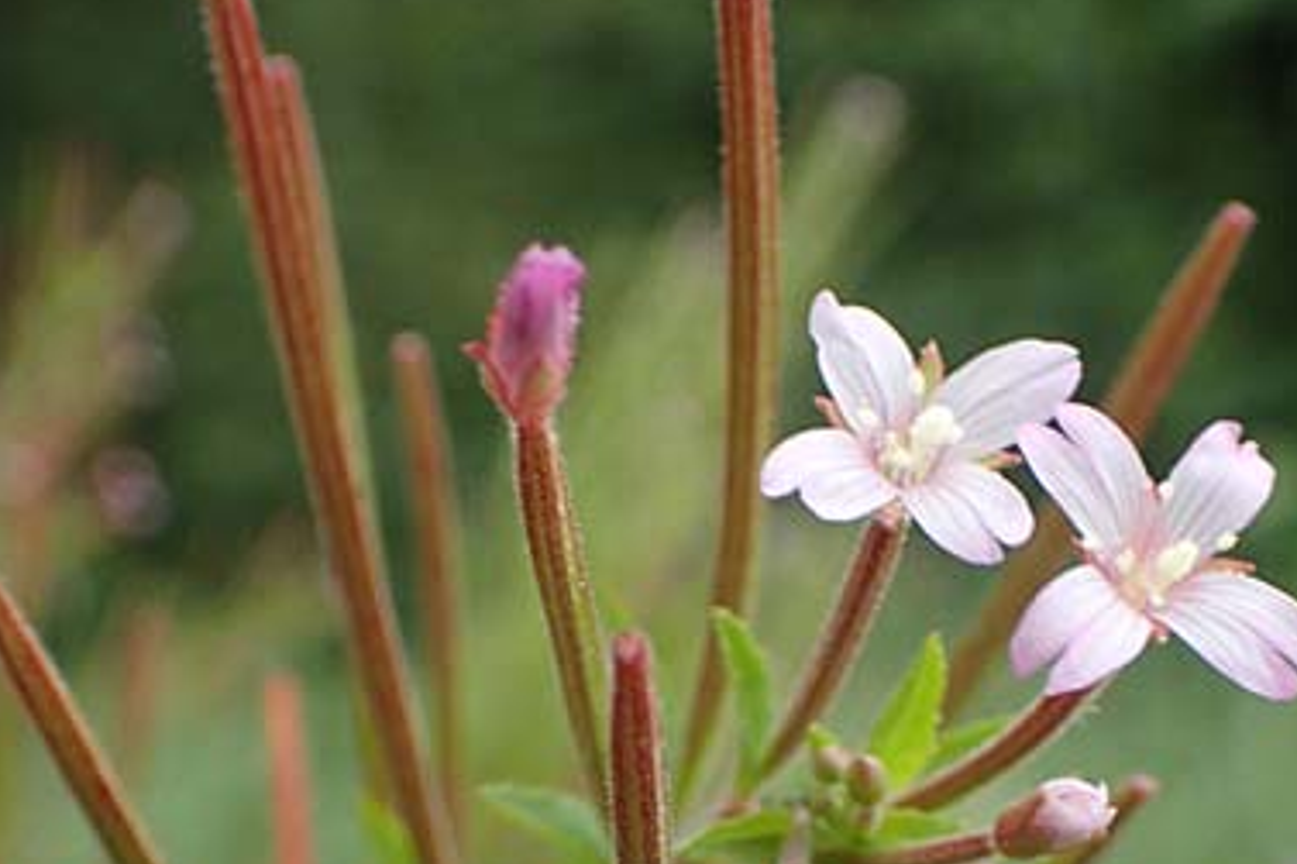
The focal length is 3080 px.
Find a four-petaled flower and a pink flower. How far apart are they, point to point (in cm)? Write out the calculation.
Four-petaled flower: pixel (920, 432), depth ≈ 11.4 cm
Pink flower: pixel (1161, 562), depth ≈ 11.6 cm
Gap across the image ≈ 1.0 cm
Depth gap = 11.6 − 11.4 = 0.2 cm
Straight-line distance = √(gap across the image² + depth gap²) = √(1.0² + 0.2²) = 1.0 cm
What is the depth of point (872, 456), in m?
0.12
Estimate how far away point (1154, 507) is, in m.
0.12
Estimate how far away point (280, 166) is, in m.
0.13
